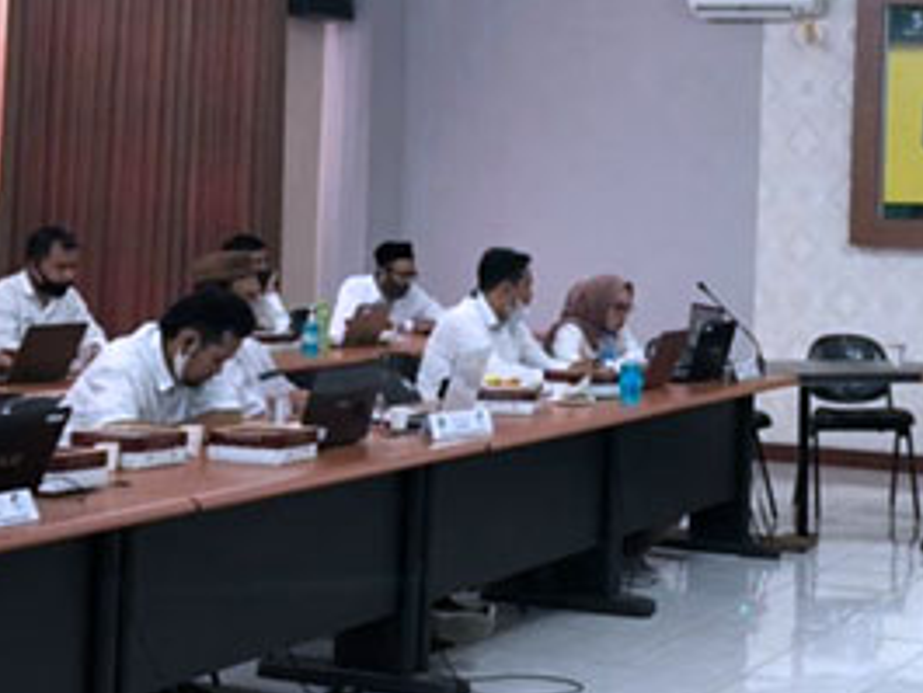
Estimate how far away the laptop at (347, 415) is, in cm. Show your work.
Opposite edges: (342, 372), (342, 448)
Real span ~ 19.9 cm
Apparent span = 448 - 372 = 76 px
Focal length ~ 1940 px
Distance from the camera = focal length * real span / apparent span = 1940 * 19.9 / 76 = 508.0 cm
